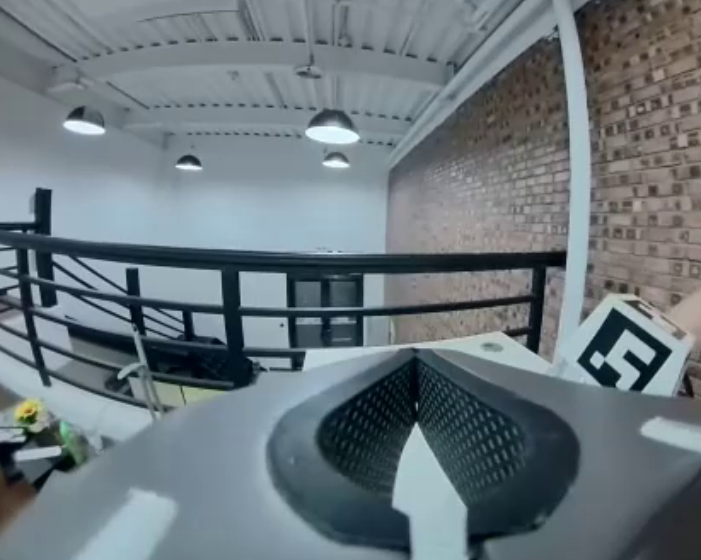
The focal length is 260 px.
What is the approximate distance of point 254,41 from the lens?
207.5cm

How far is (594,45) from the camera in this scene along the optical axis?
55.8cm

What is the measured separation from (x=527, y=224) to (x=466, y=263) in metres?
0.75

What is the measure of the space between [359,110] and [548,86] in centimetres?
366.2

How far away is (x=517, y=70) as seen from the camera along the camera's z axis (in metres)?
1.18

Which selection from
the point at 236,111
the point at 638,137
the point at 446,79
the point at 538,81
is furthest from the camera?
the point at 236,111

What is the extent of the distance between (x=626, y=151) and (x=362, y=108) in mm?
4224

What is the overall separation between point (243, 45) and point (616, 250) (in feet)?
11.98

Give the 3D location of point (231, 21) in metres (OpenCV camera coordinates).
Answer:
(-1.387, -2.427, 1.766)

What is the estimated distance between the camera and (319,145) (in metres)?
5.29

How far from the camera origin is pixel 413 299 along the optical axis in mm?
4054

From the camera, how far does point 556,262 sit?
1044 mm

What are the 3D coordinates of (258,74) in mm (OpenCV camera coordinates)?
(-1426, -2694, 2864)

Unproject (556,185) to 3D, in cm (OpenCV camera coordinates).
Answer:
(114.0, -49.8, 106.8)

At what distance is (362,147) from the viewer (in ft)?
17.57

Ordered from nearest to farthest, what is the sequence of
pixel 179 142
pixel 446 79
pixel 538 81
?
pixel 538 81 < pixel 446 79 < pixel 179 142

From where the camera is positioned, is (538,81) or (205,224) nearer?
(538,81)

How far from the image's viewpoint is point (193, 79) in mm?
2952

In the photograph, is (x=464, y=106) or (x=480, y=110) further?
(x=464, y=106)

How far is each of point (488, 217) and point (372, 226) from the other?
405.4 centimetres

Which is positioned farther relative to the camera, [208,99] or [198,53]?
[208,99]

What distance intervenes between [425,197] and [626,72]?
2.93 m

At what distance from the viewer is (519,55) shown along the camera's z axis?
3.681ft
